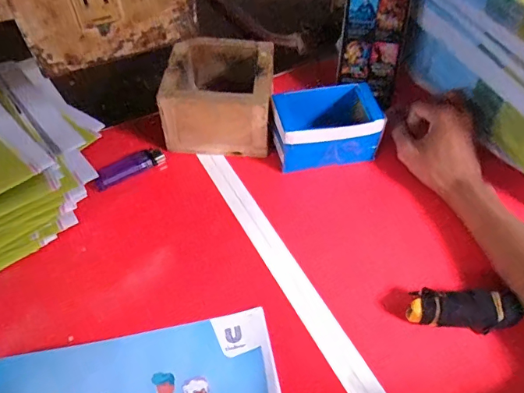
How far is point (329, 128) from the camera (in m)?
0.472
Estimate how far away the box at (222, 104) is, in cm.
52.4
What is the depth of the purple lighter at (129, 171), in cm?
49.1
